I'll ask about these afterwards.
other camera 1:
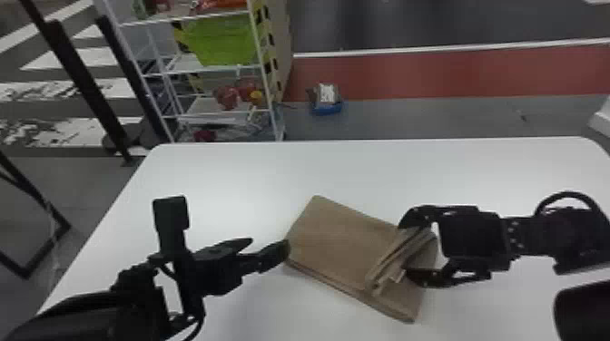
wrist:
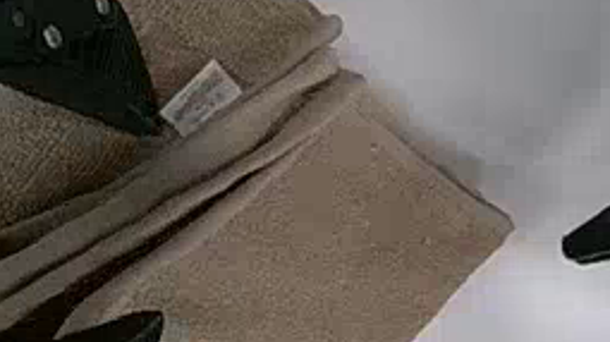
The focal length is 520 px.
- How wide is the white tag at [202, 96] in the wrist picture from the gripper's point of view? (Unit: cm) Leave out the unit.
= 1.7
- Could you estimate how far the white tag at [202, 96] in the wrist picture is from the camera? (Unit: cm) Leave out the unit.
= 23.7
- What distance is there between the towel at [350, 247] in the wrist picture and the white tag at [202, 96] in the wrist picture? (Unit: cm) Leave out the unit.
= 12.5
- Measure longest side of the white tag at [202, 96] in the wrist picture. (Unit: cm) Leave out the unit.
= 3.5
